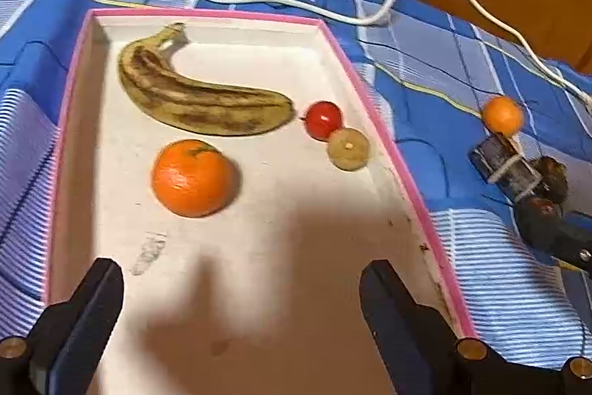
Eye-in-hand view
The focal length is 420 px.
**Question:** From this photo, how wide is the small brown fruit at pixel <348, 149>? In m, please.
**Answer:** 0.026 meters.

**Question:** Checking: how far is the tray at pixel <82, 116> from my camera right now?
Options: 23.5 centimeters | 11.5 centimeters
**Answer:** 23.5 centimeters

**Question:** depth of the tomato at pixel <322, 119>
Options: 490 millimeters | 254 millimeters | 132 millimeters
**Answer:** 254 millimeters

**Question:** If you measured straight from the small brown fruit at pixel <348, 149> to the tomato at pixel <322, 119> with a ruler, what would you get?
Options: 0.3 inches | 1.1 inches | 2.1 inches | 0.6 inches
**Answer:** 1.1 inches

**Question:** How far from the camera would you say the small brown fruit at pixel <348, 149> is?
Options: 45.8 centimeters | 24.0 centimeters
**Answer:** 24.0 centimeters

